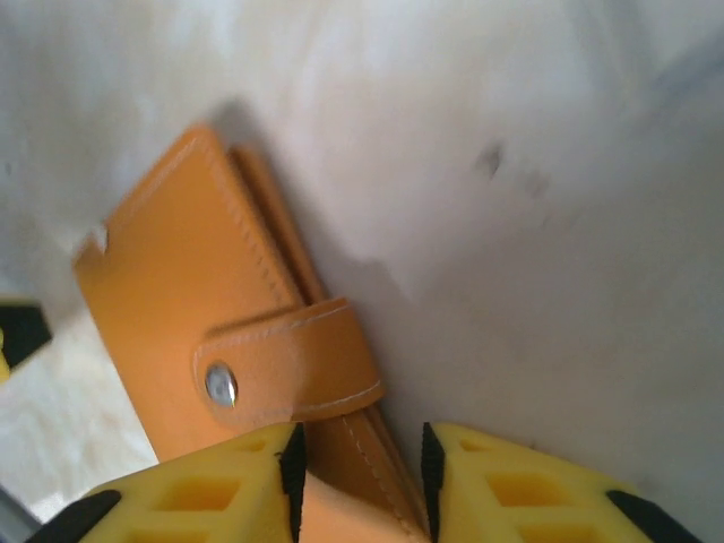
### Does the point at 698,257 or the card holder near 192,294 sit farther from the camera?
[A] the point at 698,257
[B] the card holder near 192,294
B

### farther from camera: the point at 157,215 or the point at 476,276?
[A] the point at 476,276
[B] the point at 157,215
B

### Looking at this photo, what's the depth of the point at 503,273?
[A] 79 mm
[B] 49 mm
A

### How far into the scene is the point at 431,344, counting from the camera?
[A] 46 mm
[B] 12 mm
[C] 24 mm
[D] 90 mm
D

